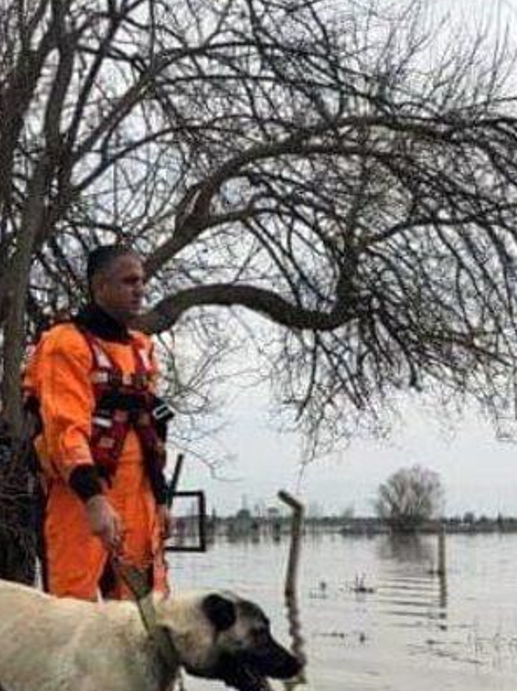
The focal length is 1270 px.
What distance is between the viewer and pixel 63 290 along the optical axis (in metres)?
13.2

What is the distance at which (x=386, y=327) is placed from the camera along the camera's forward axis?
12.5 meters

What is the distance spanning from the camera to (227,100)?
12217mm

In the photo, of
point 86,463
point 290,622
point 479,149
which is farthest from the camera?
point 290,622

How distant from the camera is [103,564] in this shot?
571cm

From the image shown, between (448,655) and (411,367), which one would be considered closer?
(411,367)

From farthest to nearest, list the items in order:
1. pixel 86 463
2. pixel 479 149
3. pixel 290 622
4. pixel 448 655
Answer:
pixel 290 622, pixel 448 655, pixel 479 149, pixel 86 463

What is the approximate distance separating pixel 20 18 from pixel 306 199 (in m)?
3.20

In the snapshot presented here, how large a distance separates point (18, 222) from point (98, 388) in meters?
6.24

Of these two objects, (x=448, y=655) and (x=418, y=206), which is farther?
(x=448, y=655)

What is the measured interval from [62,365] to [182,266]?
26.2 feet

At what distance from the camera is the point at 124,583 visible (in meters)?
5.62

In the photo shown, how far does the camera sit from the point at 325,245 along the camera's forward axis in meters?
12.3

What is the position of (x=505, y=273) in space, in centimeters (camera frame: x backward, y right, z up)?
(-1142, 217, 63)

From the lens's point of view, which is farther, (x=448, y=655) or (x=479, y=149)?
(x=448, y=655)

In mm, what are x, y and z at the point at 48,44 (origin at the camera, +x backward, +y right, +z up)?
(-11310, -1872, 2669)

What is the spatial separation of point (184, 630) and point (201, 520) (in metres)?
1.89

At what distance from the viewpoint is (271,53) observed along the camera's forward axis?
12.1 m

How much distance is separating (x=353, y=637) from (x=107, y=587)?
841 inches

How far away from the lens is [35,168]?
11598 millimetres

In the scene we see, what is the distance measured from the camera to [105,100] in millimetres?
12363

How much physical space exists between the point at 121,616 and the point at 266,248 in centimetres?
810

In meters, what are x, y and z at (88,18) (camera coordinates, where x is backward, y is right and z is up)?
(-11.87, -1.59, 3.03)
